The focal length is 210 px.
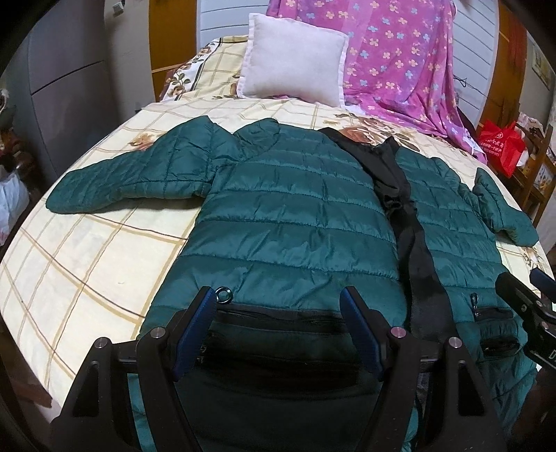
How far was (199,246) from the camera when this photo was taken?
182 mm

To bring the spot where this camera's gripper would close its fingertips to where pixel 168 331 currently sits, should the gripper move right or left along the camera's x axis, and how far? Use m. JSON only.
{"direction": "left", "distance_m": 0.044}

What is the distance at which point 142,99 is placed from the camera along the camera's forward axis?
1.05 meters

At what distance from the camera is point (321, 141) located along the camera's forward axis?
343 millimetres

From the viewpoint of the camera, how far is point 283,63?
0.59 metres

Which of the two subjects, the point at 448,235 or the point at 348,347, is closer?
the point at 348,347

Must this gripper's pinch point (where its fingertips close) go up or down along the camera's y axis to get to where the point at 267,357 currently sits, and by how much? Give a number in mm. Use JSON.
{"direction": "down", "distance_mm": 49}

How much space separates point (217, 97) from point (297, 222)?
2.269ft

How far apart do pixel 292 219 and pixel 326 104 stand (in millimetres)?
715

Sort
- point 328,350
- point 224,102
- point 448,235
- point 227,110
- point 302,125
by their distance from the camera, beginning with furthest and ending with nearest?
point 224,102 > point 227,110 > point 302,125 > point 448,235 > point 328,350

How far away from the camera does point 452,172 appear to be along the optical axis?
32.6 centimetres

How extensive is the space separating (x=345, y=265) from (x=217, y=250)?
11.2cm

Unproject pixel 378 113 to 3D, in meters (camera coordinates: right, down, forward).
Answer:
(0.449, -0.532, 0.770)

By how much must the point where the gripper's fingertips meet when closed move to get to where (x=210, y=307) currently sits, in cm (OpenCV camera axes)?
(-3.6, 0.5, -2.5)

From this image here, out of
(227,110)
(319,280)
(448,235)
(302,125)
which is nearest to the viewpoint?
(319,280)

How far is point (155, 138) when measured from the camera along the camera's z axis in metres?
0.41

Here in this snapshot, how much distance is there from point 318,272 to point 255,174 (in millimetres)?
142

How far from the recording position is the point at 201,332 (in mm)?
89

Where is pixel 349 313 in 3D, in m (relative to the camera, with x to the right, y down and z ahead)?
(0.036, 0.040, 0.098)

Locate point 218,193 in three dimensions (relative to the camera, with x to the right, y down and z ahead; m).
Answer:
(-0.068, -0.045, 0.231)

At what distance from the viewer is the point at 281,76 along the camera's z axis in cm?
61.5

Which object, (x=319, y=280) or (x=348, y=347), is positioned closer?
(x=348, y=347)

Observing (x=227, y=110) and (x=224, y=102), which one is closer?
(x=227, y=110)

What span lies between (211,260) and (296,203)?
0.351 ft

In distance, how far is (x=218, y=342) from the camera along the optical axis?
0.431ft

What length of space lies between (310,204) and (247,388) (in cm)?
18.3

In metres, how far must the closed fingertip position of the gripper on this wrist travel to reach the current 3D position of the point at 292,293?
0.04
